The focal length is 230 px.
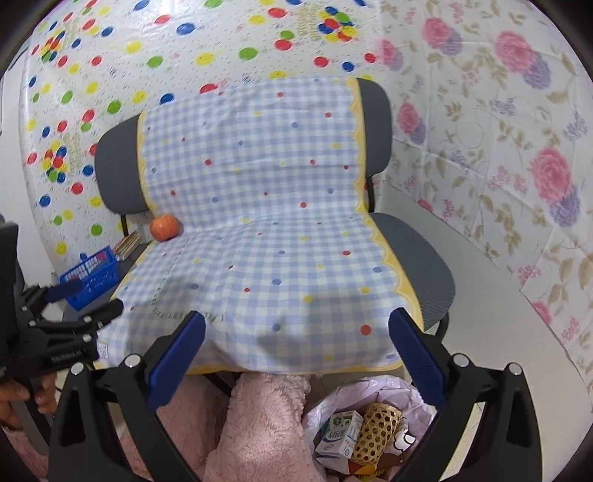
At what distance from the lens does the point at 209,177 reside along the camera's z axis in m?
0.501

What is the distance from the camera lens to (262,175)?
1.711 ft

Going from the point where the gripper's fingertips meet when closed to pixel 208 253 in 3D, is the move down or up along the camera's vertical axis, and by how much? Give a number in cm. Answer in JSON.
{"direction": "up", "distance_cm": 2.9}

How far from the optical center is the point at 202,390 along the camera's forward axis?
35.6 centimetres

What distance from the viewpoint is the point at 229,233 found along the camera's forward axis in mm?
523

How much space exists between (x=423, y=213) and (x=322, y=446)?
0.713 meters

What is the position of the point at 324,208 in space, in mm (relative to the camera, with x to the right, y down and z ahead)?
(72, -107, 570)

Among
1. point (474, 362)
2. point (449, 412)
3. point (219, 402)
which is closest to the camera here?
point (449, 412)

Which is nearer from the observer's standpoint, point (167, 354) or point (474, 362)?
point (167, 354)

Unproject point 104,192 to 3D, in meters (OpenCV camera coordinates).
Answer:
(-0.562, -0.170, 0.479)

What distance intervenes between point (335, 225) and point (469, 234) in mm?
379

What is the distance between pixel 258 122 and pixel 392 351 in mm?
525

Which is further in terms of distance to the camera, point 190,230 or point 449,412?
point 190,230

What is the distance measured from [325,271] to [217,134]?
390 mm

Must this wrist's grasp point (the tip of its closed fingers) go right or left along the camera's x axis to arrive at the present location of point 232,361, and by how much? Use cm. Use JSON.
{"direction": "left", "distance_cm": 9.1}

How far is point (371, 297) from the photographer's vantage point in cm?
32.1

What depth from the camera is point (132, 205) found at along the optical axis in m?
0.511

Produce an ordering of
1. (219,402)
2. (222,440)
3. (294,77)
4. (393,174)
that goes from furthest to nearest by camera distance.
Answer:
(393,174) → (294,77) → (219,402) → (222,440)

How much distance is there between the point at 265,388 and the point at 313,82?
2.100ft

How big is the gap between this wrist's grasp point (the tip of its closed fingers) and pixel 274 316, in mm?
191

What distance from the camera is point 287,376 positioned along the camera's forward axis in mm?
351

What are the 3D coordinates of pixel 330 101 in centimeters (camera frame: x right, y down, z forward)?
(8.2, -35.0, 45.4)

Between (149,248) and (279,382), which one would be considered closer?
(279,382)

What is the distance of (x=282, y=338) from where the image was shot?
287mm

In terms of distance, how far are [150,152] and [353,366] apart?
64.0 cm

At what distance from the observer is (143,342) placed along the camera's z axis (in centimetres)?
27.4

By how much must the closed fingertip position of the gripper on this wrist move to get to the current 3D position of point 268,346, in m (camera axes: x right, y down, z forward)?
(-0.037, 0.092, 0.156)
